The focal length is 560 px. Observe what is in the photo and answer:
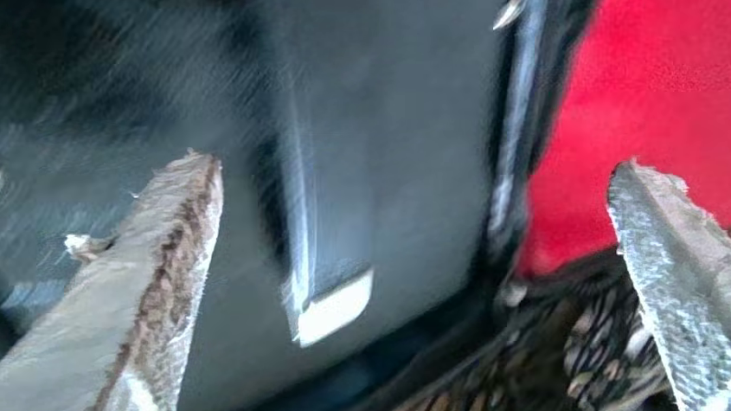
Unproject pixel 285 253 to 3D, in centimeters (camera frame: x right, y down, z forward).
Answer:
(-2.6, 1.6, 18.4)

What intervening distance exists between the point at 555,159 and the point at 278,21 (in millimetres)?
136

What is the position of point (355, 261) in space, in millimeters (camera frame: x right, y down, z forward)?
(-4, 21, 205)

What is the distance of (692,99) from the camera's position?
0.227 meters

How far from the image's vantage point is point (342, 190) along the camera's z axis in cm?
18.1

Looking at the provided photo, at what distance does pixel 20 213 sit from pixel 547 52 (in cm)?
16.2

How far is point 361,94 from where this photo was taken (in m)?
0.161

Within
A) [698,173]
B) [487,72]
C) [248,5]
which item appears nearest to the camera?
[248,5]

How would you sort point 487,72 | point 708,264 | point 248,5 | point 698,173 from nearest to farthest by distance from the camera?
point 708,264 → point 248,5 → point 487,72 → point 698,173

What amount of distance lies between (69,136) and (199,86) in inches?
1.23

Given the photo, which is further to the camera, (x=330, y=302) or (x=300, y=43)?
(x=330, y=302)

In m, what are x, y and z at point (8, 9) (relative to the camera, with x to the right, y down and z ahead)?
(-0.068, -0.037, 0.105)

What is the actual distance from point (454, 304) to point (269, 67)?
6.20 inches

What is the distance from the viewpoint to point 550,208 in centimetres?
24.5

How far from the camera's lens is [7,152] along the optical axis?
12.0 cm

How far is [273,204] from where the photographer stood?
169 mm

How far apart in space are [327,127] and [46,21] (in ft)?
0.247

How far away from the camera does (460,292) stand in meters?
0.260

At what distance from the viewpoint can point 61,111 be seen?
0.396 ft

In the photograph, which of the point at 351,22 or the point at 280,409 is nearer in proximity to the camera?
the point at 351,22

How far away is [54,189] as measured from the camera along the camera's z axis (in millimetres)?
130

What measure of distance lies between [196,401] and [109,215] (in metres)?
0.094

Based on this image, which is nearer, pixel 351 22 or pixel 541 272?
pixel 351 22
